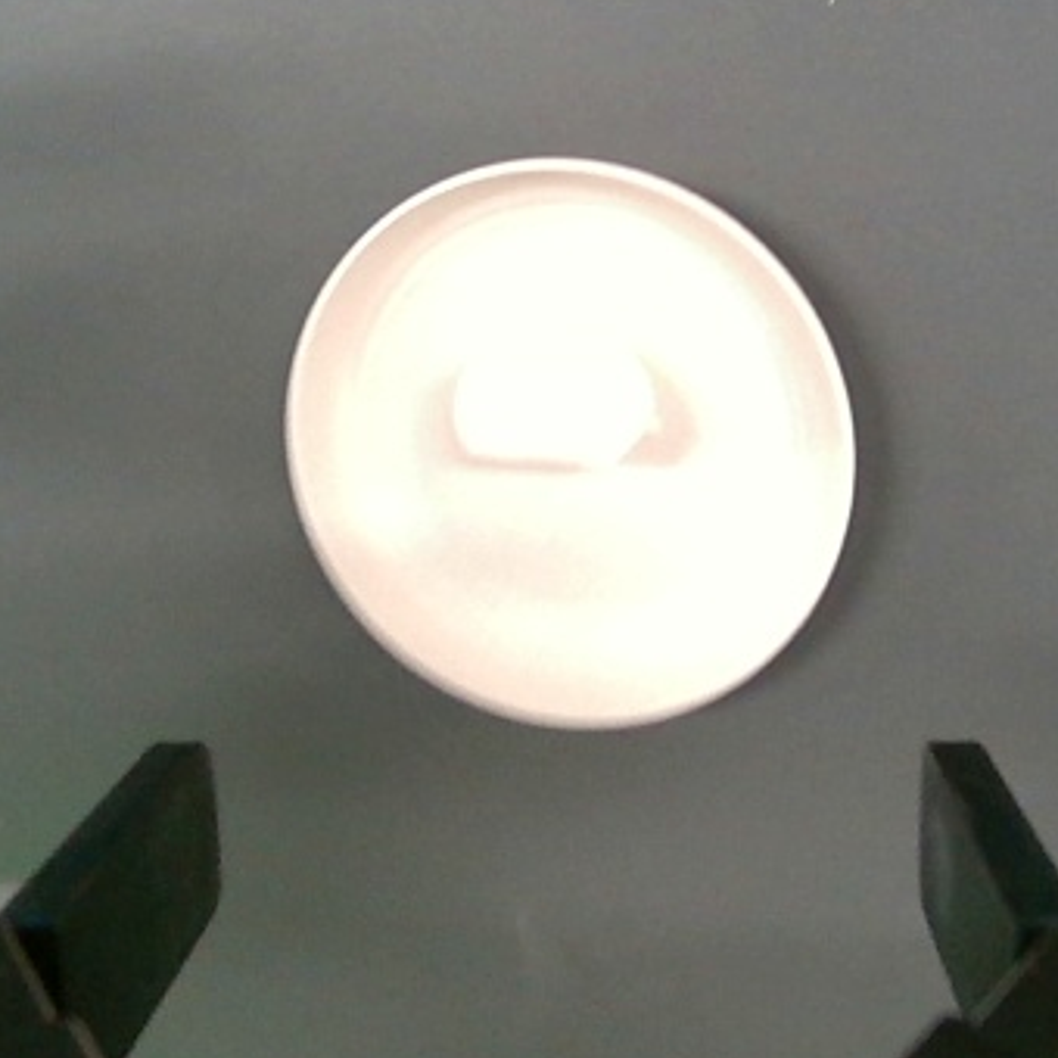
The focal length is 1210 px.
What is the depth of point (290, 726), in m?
0.47
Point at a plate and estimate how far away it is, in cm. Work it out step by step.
Position in the image: (571, 446)
Opposite edges: (287, 443), (854, 443)
Size in pixels = 854 - 287 = 567 px
True size ≈ 19.3 cm
Depth = focal length · true size / size in pixels = 1210 · 19.3 / 567 = 41.2 cm
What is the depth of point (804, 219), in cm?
39.9
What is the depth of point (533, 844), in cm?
46.1
